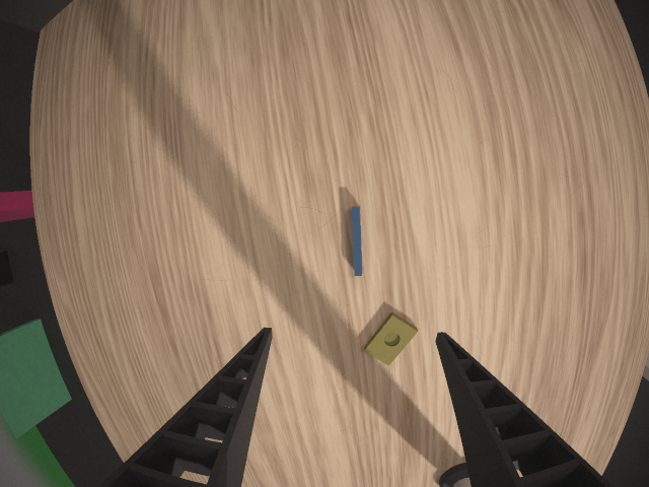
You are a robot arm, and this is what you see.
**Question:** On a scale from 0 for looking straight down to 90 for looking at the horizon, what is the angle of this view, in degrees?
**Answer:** 13

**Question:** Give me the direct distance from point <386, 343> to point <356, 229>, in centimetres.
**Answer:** 15.2

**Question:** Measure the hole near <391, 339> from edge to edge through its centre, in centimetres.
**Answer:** 2.0

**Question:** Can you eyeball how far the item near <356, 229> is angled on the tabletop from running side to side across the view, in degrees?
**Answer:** 87

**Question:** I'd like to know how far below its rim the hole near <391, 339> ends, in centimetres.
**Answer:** 0.4

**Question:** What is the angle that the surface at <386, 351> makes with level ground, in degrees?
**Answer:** 1

